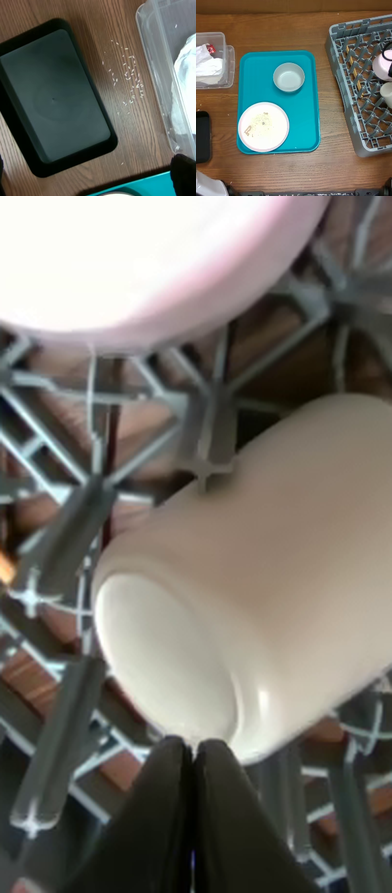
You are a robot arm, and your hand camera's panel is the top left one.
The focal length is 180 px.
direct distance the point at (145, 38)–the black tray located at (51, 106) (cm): 23.5
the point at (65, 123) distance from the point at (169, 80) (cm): 23.1
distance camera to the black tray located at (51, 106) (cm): 36.9
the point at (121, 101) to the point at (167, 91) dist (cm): 9.7
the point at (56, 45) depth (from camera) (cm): 35.0
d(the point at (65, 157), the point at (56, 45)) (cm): 23.8
